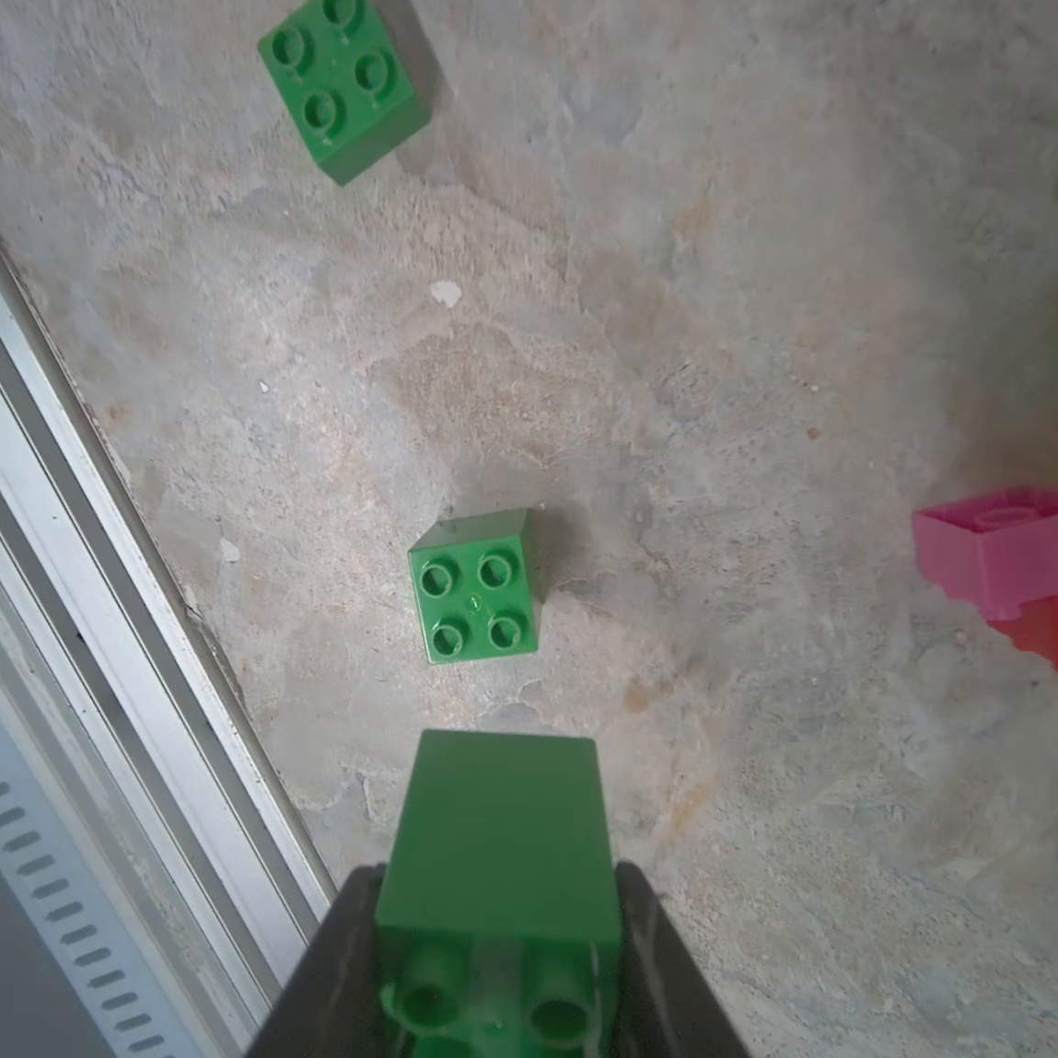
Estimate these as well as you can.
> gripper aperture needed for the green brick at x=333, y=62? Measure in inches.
around 1.3in
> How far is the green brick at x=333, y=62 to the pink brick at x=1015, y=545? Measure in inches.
around 8.5in
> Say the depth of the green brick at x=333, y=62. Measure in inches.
around 6.6in
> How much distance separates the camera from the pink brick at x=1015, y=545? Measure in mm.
around 159mm
